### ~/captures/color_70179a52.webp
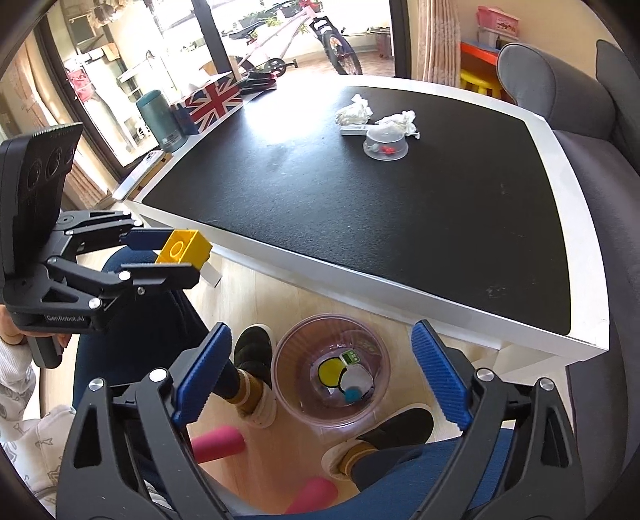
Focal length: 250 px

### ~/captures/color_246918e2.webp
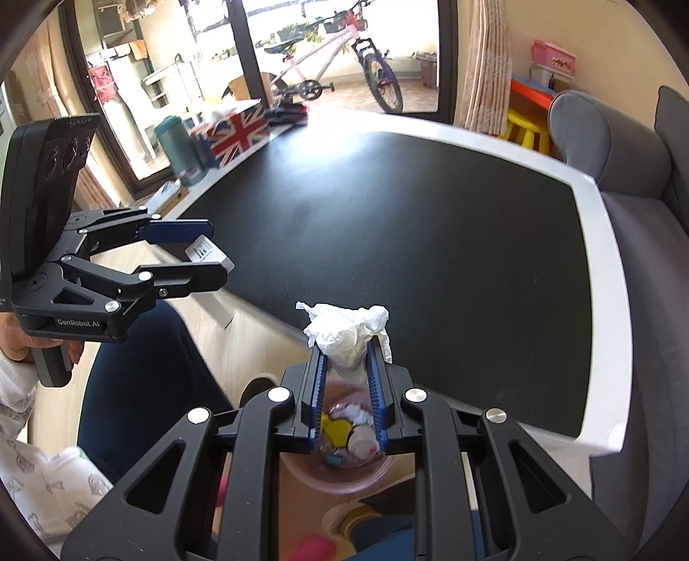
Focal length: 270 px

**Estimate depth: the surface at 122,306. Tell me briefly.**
Around 9 centimeters.

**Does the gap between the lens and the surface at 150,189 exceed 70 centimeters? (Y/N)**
Y

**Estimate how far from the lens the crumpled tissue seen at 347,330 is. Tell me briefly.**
It's about 12 centimeters away.

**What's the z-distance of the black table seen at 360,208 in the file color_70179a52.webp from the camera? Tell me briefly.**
Close to 25 centimeters.

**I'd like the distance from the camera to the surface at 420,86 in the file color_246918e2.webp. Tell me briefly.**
Its depth is about 206 centimeters.

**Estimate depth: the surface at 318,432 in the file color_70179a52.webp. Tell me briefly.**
50 centimeters.

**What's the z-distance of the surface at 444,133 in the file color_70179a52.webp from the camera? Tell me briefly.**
Close to 31 centimeters.

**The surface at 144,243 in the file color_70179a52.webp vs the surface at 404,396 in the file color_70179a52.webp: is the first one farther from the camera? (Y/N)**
N

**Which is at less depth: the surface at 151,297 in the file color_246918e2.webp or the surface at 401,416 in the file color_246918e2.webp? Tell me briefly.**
The surface at 401,416 in the file color_246918e2.webp is in front.

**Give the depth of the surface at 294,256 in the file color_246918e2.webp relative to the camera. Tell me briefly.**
I'd say 31 centimeters.

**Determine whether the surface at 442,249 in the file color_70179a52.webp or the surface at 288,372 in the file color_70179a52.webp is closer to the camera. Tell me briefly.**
The surface at 442,249 in the file color_70179a52.webp is closer.

